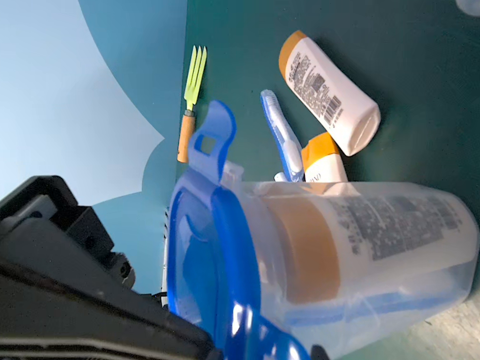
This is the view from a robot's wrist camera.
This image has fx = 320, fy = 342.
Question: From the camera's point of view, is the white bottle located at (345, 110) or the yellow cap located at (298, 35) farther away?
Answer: yellow cap

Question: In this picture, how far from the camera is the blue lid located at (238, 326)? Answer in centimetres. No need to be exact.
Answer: 9

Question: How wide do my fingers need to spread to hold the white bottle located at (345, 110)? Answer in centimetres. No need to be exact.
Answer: 4

